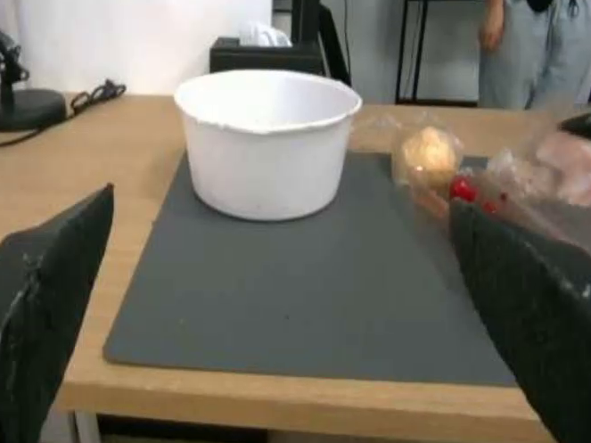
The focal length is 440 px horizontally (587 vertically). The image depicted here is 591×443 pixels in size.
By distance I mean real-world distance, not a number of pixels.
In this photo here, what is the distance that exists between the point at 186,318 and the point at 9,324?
301 mm

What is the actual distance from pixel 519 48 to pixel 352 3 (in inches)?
50.71

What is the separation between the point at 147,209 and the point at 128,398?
22.7 centimetres

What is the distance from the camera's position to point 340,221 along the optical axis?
0.51 metres

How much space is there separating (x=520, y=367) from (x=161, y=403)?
27.8cm

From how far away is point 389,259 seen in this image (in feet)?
1.49

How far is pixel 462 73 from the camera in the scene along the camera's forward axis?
2.99 metres

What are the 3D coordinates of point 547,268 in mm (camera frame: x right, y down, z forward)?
(52, 7, 96)

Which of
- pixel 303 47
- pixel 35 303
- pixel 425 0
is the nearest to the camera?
pixel 35 303

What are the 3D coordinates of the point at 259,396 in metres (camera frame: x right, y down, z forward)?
(-0.027, 0.097, 0.321)

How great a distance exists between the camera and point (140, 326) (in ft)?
1.17

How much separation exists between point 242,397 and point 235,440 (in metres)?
1.02

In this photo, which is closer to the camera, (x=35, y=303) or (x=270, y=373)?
(x=35, y=303)

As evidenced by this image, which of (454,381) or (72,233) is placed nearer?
(72,233)

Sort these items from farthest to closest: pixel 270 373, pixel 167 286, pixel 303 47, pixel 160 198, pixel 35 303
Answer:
pixel 303 47 > pixel 160 198 > pixel 167 286 > pixel 270 373 > pixel 35 303

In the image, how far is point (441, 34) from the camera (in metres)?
2.90

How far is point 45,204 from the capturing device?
1.647 ft

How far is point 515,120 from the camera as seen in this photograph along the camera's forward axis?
0.86m

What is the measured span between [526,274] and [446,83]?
10.301 ft

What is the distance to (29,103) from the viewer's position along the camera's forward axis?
722 mm

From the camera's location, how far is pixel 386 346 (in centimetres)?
36.2

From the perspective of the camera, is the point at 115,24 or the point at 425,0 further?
the point at 425,0

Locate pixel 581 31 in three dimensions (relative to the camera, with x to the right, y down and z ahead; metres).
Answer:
(1.120, -0.563, 1.828)
